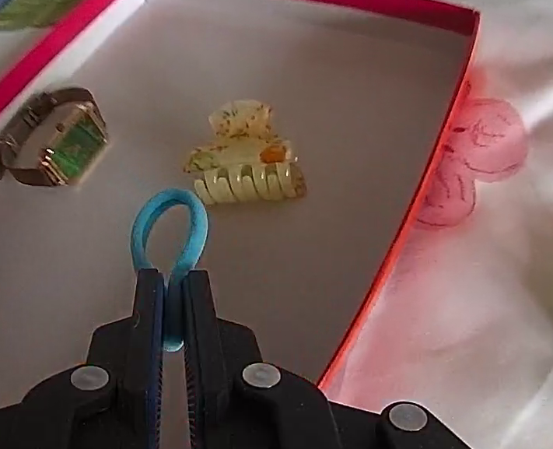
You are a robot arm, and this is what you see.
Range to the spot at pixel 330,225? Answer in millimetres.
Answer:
The photo places the spot at pixel 330,225 at a depth of 173 millimetres.
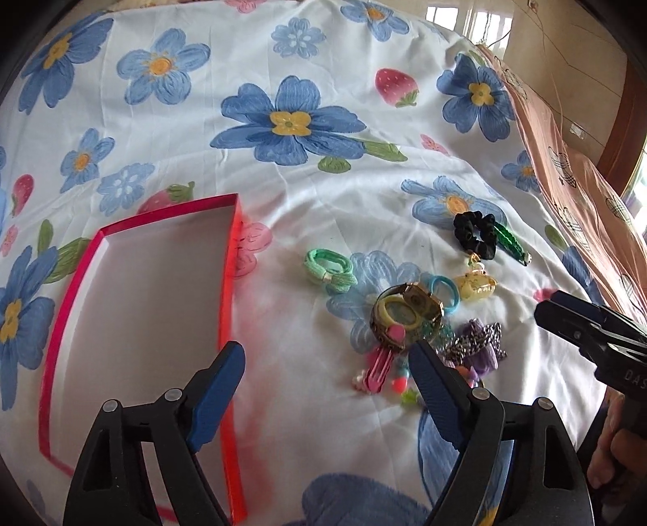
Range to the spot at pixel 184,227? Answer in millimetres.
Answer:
The photo places the spot at pixel 184,227 at a depth of 245 millimetres.
